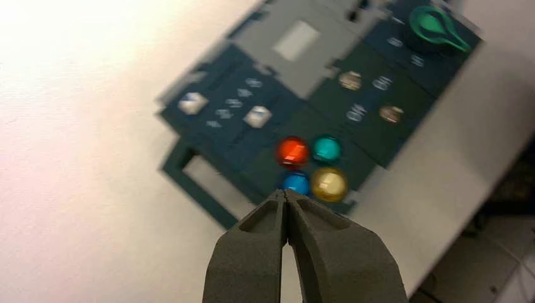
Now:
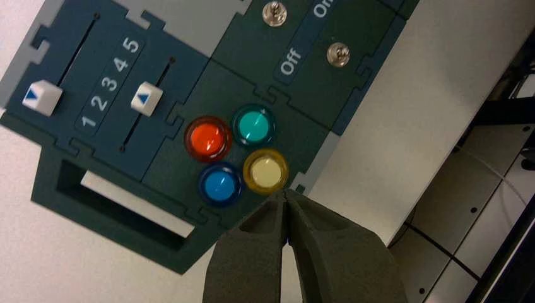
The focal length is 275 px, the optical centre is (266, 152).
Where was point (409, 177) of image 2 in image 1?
[432, 230]
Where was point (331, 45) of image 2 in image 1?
[384, 106]
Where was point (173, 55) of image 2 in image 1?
[279, 94]
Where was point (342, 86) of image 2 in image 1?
[390, 135]
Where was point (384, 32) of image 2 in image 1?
[422, 106]
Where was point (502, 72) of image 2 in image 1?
[511, 159]
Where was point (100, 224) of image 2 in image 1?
[202, 197]
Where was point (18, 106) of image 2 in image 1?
[174, 105]
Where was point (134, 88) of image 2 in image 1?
[248, 109]
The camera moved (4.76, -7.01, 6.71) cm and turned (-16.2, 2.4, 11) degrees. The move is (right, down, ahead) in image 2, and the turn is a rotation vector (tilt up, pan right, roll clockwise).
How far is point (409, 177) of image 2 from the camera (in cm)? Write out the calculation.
Same point in image 1: (432, 230)
Lens distortion: small
With the camera's turn undone = (432, 230) rotated by (16.2, -2.4, -11) degrees = (417, 120)
Parallax in y = 120 - 177 = -57 px
Pixels from centre = 120 - 152 = -32 px
Depth = (focal length × move down - pixels from centre × move ahead) / parallax = (275 × (-7.01) - (-32) × 6.71) / (-57) = (-1927.75 - (-214.72)) / (-57) = -1713.03 / (-57) = 30.1 cm
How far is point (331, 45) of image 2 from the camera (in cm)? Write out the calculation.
Same point in image 1: (384, 106)
Lens distortion: small
With the camera's turn undone = (384, 106) rotated by (16.2, -2.4, -11) degrees = (363, -2)
Parallax in y = -2 - 45 = -47 px
Pixels from centre = -2 - 152 = -154 px
Depth = (focal length × move down - pixels from centre × move ahead) / parallax = (275 × (-7.01) - (-154) × 6.71) / (-47) = (-1927.75 - (-1033.34)) / (-47) = -894.41 / (-47) = 19.0 cm
